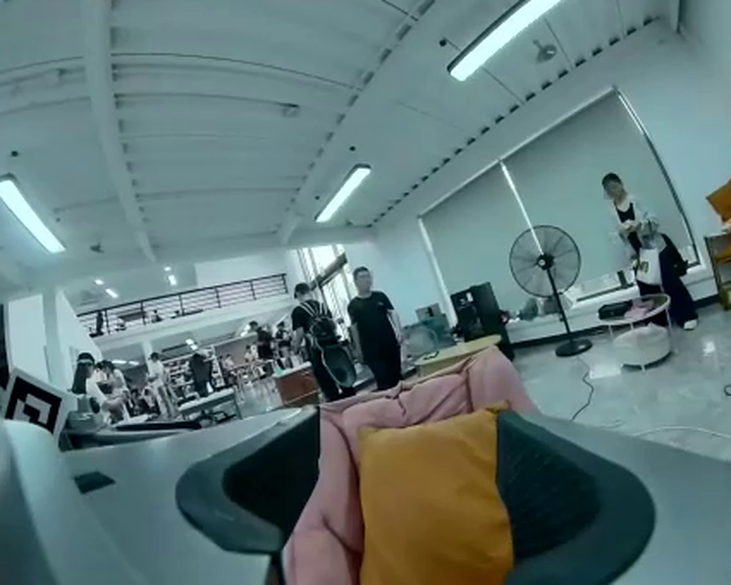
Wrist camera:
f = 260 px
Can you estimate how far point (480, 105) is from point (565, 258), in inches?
Around 77.2in.

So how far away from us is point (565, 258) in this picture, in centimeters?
Around 218.7cm.

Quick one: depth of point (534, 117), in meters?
Around 2.400m.

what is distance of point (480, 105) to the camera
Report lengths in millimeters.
Around 2349mm.

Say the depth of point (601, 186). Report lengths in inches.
Around 84.0in.

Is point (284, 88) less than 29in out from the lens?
Nope.

